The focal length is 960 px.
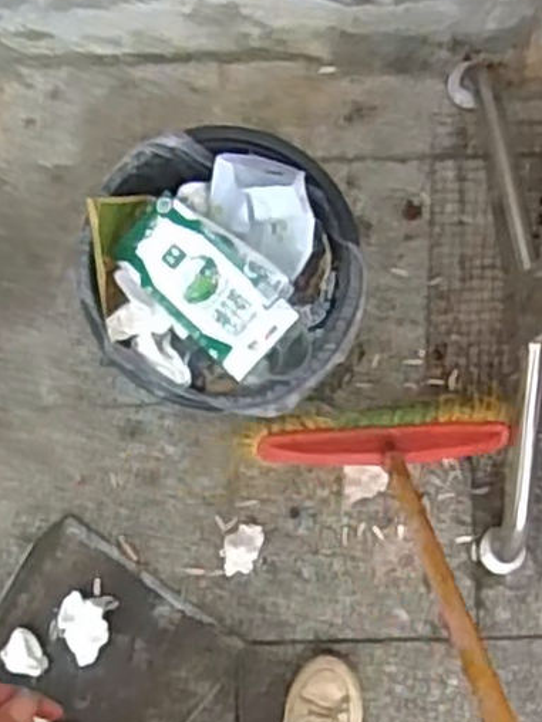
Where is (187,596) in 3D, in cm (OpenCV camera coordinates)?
(-9.9, 27.9, 111.0)

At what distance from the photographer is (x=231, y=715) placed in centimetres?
109.2

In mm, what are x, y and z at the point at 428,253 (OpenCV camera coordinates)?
(187, -124, 1184)

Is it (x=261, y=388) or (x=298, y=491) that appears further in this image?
(x=298, y=491)

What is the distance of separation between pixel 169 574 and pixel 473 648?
0.479 metres

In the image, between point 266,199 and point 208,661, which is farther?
point 208,661

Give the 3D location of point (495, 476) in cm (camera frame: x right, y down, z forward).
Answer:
(26.5, 13.9, 113.9)

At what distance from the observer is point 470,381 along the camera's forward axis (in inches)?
46.14

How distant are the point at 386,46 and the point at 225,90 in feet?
0.637

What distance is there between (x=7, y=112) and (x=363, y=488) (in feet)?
2.020

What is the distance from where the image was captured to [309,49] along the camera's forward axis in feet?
3.928

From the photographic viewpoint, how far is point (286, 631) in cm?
111.2

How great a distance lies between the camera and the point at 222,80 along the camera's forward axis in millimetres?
1199

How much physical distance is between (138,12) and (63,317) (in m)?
0.343

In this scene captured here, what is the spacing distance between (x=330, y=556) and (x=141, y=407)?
286mm

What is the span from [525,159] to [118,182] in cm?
52.2

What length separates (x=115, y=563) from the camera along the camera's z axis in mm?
1102

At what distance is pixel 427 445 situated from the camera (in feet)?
3.408

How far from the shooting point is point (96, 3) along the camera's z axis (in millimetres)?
1072

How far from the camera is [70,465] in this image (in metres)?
1.124
